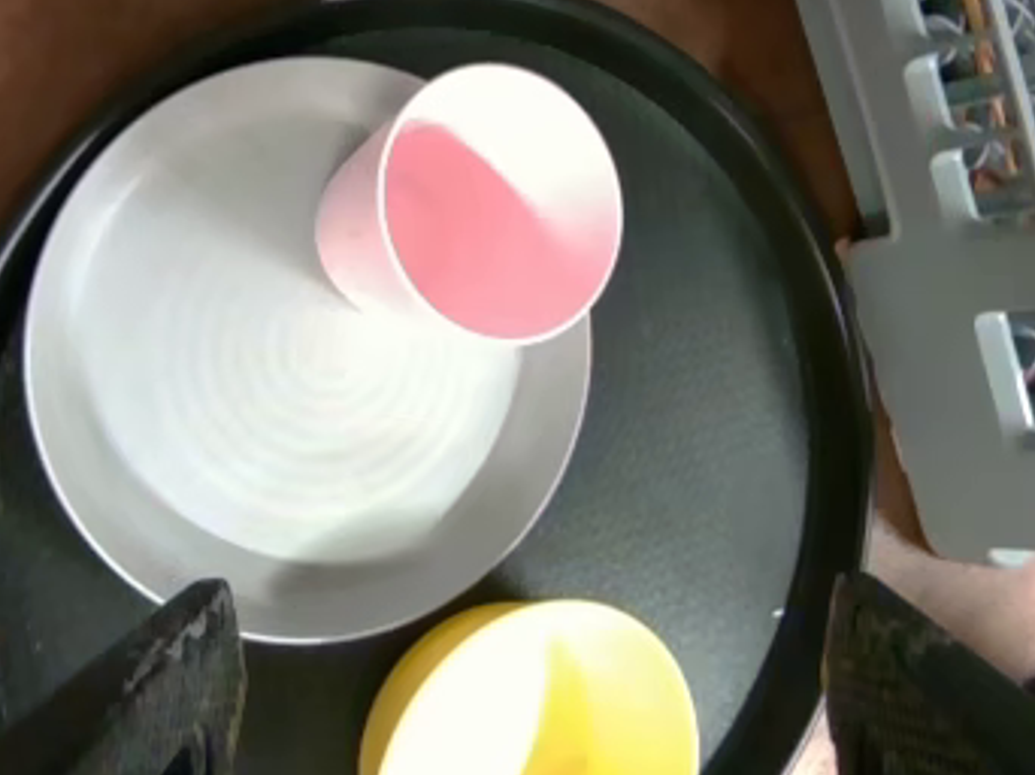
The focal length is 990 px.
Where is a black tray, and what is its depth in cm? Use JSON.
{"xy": [703, 522], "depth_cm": 41.2}
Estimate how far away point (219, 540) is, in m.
0.314
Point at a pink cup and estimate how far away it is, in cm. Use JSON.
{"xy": [467, 216], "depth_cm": 32.9}
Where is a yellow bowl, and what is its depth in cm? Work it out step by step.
Position in the image: (534, 728)
Edge pixels: (373, 711), (691, 711)
Size in the image = 691 - 373 = 318 px
Real size ≈ 11.2 cm
Depth = focal length × real size / size in the image = 990 × 11.2 / 318 = 34.9 cm
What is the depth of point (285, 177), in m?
0.328
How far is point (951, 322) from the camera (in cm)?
42.3
